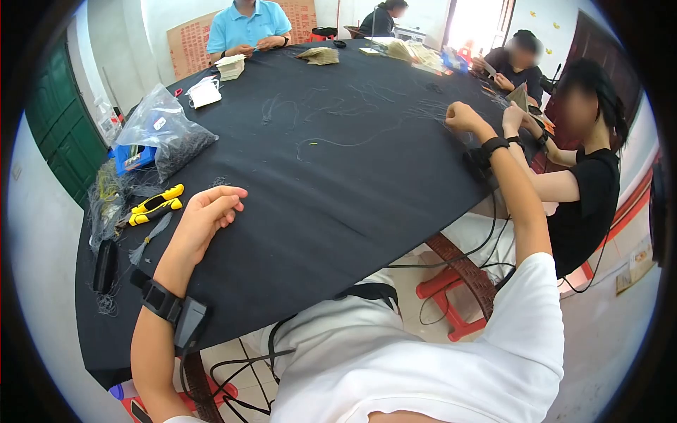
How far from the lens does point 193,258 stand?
8.70 inches

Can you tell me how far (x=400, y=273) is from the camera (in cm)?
101.9

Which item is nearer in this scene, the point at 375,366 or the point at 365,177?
the point at 375,366

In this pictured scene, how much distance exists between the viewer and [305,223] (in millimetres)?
290

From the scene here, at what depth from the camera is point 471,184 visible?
34.7 centimetres

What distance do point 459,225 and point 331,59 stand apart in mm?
750

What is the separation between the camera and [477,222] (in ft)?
1.92

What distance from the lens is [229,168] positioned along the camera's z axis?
0.35 metres

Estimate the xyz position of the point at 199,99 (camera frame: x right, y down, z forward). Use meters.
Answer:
(-0.434, -0.353, 0.503)

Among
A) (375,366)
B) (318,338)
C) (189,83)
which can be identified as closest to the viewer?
(375,366)

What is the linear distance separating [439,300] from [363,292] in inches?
23.85

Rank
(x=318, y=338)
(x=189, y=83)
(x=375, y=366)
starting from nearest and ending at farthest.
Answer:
(x=375, y=366) → (x=318, y=338) → (x=189, y=83)

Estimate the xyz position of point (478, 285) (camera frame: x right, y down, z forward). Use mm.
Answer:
(242, 126, 299)

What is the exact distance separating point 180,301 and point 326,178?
277mm

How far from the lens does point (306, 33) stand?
2583 millimetres

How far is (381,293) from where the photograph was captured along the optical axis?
42.5cm

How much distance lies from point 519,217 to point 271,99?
606mm

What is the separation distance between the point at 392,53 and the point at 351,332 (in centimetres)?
106.3

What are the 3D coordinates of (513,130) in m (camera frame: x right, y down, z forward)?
(0.489, -0.228, 0.421)

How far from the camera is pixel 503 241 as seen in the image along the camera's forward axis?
0.49m

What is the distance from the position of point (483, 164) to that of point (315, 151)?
317mm
